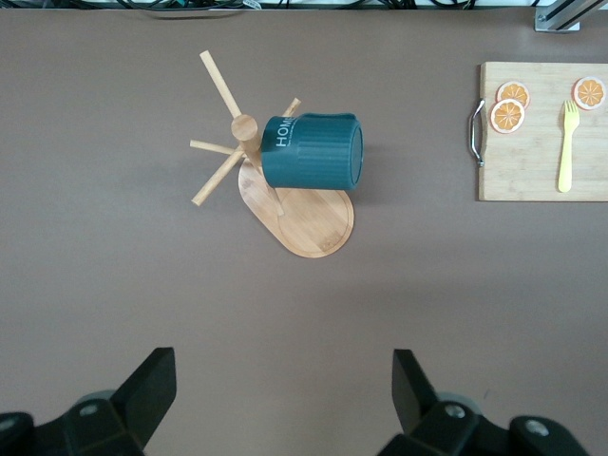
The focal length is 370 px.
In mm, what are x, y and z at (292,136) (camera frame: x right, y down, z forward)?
(-15, -100, 384)

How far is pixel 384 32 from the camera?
24.87 inches

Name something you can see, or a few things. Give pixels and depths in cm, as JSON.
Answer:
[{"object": "cup", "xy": [313, 152], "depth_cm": 37.8}, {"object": "rack", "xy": [310, 222], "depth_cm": 62.5}, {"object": "rectangular wooden cutting board", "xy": [532, 161], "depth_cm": 63.7}]

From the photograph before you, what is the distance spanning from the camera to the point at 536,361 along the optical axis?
0.667 metres

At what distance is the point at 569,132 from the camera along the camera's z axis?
63.4 cm

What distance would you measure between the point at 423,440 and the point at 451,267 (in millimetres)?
604

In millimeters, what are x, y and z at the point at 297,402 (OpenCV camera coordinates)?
(-16, 300, 646)

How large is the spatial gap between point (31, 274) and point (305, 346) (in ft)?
1.568

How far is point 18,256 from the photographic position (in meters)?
0.610

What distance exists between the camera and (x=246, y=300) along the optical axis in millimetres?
635

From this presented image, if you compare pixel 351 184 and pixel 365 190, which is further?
pixel 365 190

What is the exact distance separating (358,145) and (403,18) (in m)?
0.373

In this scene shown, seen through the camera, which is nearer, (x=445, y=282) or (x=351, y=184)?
(x=351, y=184)

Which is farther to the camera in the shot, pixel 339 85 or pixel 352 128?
pixel 339 85

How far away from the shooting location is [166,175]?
0.620m

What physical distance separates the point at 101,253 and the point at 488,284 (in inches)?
26.67

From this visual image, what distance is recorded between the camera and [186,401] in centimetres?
63.6

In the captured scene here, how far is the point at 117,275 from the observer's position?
0.621m
